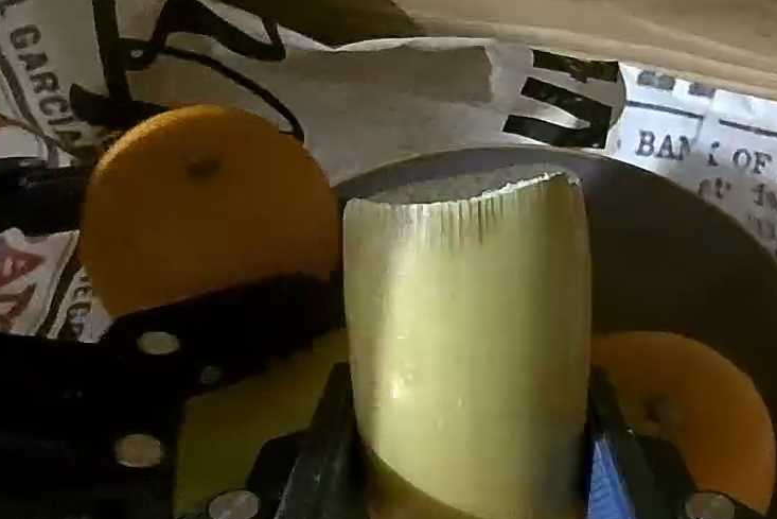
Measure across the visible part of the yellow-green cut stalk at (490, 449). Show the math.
Physical span: about 3.3 cm
Opposite edges: (368, 459), (582, 443)
Span in the image = sqrt((582 - 368)^2 + (459 - 443)^2) = 215 px
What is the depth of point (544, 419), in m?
0.09
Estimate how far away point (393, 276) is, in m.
0.09
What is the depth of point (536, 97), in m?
0.23
